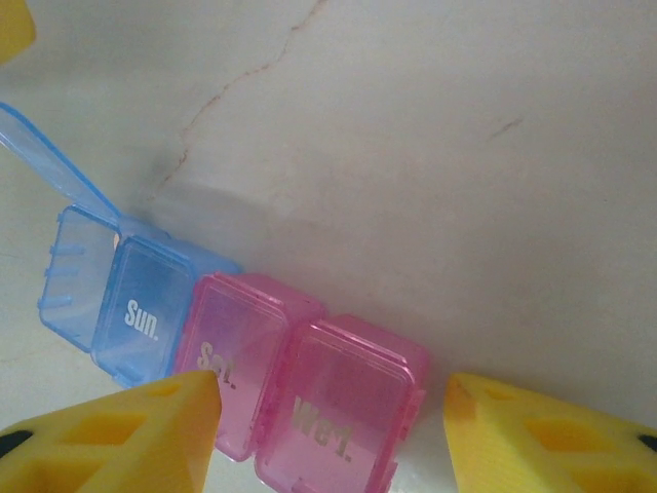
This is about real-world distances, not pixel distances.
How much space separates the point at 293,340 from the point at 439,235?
0.042 m

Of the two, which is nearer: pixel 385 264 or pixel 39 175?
pixel 385 264

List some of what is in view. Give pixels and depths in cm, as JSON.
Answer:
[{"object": "strip", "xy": [246, 355], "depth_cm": 9.1}]

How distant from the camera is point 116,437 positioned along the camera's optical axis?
0.073 m

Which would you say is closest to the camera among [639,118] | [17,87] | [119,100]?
[639,118]

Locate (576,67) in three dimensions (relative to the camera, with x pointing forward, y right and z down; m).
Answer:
(0.085, 0.053, -0.038)

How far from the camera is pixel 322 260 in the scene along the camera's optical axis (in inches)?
4.28

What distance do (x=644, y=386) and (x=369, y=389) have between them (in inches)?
2.17

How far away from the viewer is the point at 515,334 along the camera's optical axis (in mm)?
89

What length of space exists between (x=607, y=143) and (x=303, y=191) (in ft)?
0.233

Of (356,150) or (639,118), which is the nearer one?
(639,118)

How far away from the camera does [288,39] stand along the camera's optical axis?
0.114m

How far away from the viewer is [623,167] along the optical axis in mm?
81

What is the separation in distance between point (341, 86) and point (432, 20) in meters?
0.027

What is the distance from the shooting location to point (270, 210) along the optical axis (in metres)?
0.116

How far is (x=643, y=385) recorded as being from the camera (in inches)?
3.14

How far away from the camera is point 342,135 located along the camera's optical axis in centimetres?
10.7

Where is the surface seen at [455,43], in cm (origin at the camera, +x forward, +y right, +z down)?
(9.5, 3.1, -4.8)
